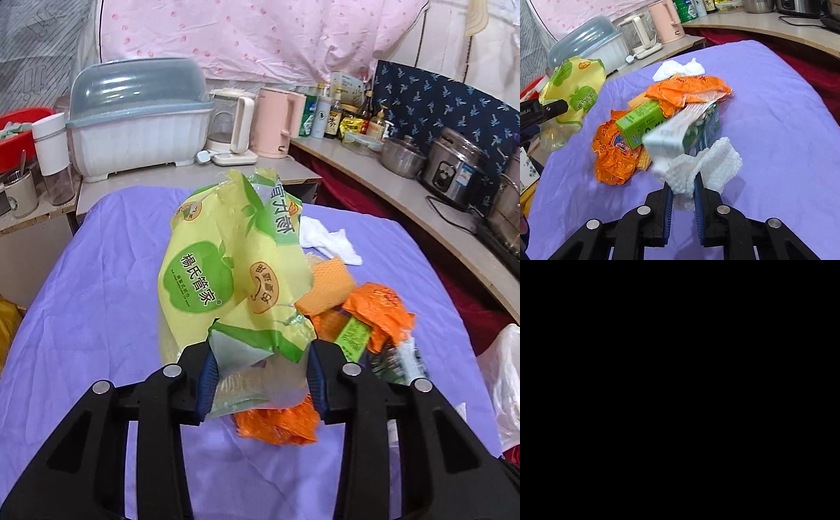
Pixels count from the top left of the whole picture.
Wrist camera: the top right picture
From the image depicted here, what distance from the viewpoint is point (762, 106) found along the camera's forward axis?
0.819ft

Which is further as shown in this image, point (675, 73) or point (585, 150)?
point (675, 73)

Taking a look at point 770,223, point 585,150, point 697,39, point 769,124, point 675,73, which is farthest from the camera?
point 697,39

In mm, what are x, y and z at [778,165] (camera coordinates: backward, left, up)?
(-175, -121, -43)

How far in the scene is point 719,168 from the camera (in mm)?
116

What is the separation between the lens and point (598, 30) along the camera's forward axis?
0.625 metres

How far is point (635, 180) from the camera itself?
22.5 centimetres

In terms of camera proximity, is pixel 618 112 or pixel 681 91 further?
pixel 618 112

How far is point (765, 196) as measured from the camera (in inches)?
6.17

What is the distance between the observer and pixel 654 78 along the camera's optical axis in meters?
0.425

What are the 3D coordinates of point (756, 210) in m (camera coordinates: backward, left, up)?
(-0.150, -0.082, -0.086)

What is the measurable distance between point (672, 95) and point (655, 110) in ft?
0.102

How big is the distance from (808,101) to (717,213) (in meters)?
0.272

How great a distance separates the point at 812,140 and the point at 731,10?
891 mm

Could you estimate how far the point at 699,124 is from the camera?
18.3 cm

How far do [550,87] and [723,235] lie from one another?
0.267 m

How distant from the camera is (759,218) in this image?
0.142 meters

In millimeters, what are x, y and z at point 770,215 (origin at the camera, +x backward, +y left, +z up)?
(-140, -95, -90)

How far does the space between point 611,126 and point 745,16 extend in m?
0.759

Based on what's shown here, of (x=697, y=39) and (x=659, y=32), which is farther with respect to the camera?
(x=659, y=32)

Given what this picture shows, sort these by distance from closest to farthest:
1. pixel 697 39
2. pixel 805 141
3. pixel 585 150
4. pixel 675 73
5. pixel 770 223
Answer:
pixel 770 223 → pixel 805 141 → pixel 585 150 → pixel 675 73 → pixel 697 39

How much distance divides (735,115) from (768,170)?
0.108 m

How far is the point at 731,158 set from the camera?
0.401 feet
